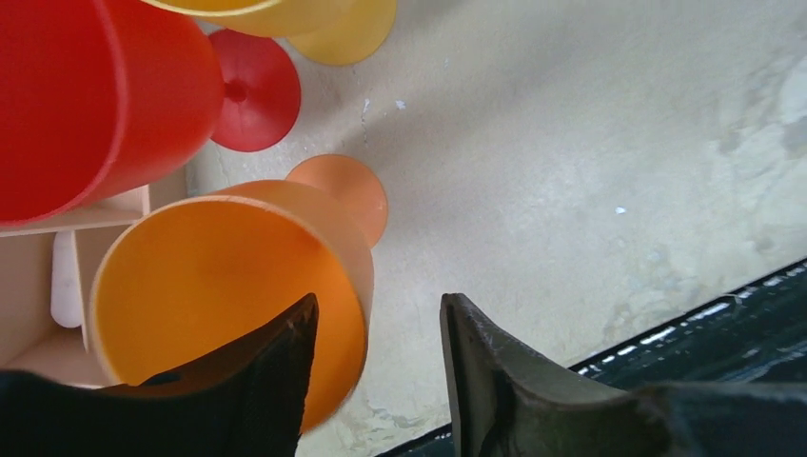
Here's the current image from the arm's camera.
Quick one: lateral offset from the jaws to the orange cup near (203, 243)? Left by 7.4 centimeters.
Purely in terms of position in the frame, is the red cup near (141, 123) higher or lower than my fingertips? Higher.
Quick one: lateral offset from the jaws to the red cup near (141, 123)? Left by 6.4 centimeters.
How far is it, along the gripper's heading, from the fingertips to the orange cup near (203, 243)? Around 2.4 centimeters.
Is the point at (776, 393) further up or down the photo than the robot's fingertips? Down.
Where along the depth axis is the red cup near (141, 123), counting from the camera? Around 10.9 centimeters.
